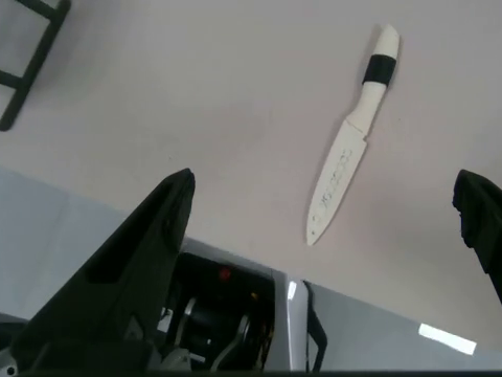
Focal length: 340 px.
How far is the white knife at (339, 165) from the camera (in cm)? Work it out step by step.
Real size ≈ 20.0 cm
Edges: (306, 242), (398, 33)
Size in the image = √((398 − 306)² + (242 − 33)²) = 228 px
Distance from the camera = focal length × real size / size in the image = 340 × 20.0 / 228 = 29.8 cm
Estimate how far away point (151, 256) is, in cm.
8.5
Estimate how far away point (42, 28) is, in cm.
33.4
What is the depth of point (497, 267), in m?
0.098
